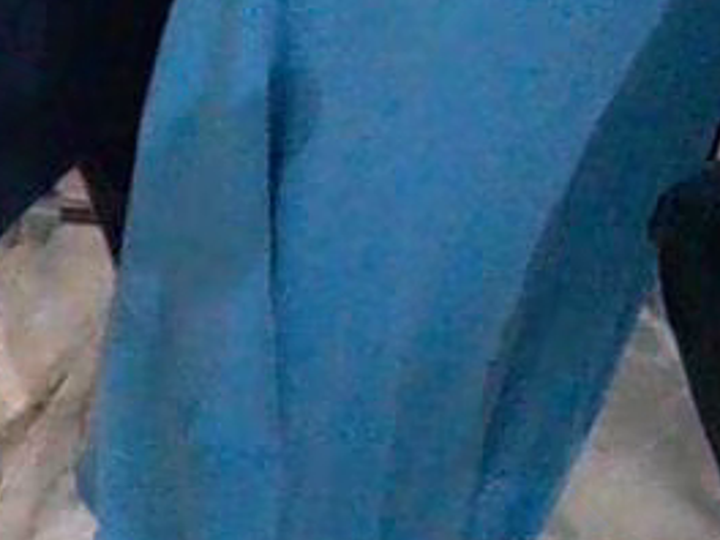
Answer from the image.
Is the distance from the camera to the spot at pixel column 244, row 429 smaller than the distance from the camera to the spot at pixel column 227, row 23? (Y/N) N
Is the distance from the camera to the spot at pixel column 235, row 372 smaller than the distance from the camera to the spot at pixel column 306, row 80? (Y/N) N
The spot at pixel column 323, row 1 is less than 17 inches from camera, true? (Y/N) Y
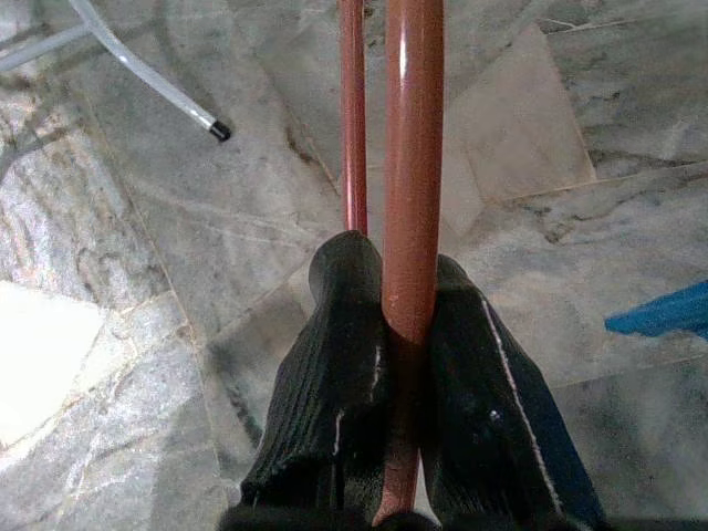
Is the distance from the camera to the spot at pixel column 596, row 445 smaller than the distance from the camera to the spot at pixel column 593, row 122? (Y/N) Y
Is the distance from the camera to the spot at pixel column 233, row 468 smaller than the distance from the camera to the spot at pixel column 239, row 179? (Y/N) Y
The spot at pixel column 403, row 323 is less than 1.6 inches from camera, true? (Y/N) N
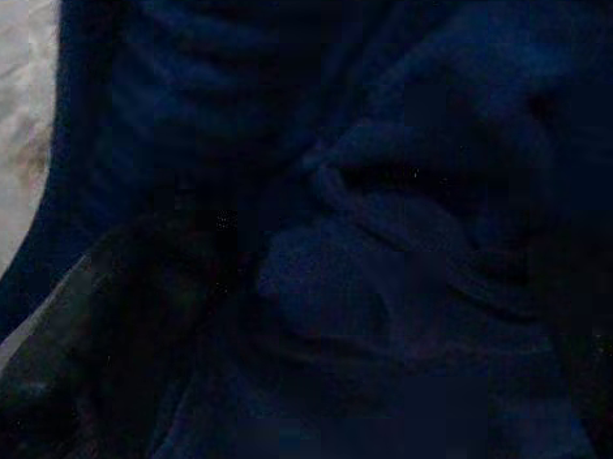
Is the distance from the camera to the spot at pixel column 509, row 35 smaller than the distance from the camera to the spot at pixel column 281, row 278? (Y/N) Y
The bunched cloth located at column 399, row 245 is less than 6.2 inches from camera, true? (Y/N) Y
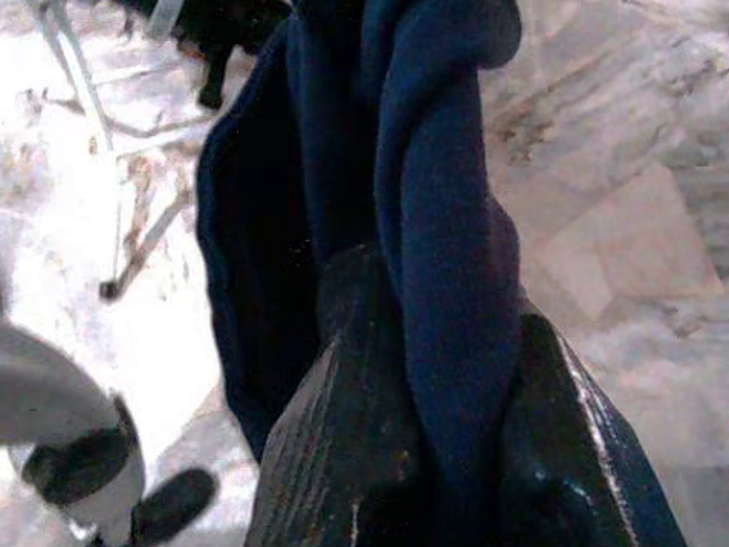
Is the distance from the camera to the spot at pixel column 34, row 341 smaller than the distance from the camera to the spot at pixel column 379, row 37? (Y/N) N
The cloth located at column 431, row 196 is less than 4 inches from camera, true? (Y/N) Y
